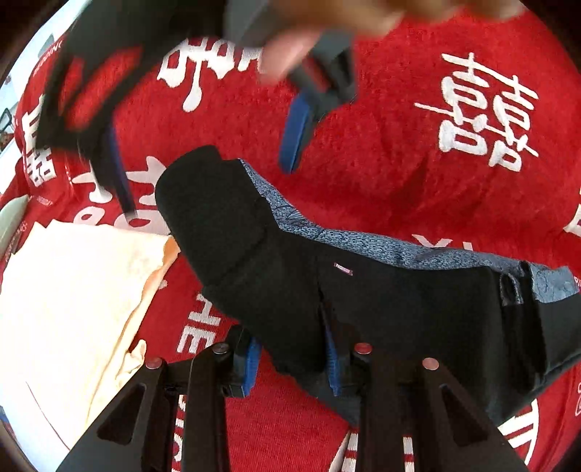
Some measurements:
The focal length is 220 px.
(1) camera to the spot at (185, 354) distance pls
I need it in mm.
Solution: 174 mm
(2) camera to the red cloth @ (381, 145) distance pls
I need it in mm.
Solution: 224 mm
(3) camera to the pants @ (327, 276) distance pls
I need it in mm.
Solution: 214 mm
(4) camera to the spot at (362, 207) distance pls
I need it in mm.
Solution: 288 mm
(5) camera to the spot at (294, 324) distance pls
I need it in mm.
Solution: 95 mm
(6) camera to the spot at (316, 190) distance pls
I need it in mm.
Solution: 288 mm
